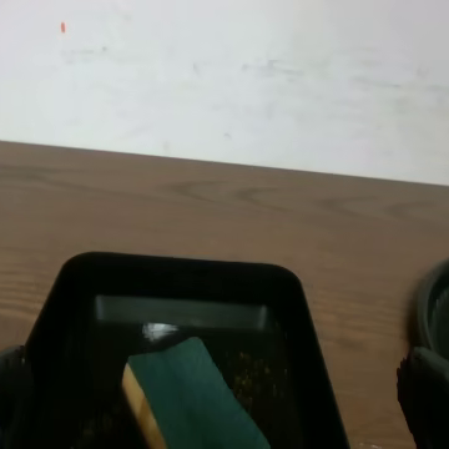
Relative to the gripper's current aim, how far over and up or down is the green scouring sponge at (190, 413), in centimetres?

left 1.4 / down 12.2

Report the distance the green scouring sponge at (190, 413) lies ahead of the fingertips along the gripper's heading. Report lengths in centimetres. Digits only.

8.6

